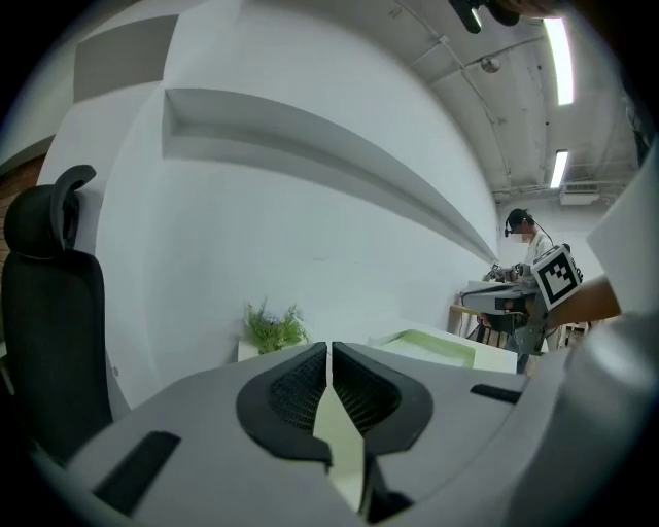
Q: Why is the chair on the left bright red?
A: The chair on the left is actually black, not red.
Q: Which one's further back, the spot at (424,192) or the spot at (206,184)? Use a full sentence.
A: Of the two, the spot at (424,192) and the spot at (206,184), the farther is the spot at (424,192).
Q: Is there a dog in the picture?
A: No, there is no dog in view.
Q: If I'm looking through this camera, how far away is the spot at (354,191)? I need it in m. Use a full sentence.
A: The spot at (354,191) appears at a camera distance of 0.641 m.
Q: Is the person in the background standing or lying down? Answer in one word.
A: Standing
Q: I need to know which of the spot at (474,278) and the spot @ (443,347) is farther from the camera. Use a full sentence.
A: Ranking the spot at (474,278) and the spot @ (443,347) by depth, the farther comes out as the spot at (474,278).
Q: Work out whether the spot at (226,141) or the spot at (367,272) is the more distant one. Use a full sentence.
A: Of the spot at (226,141) and the spot at (367,272), the one with the larger depth is the spot at (367,272).
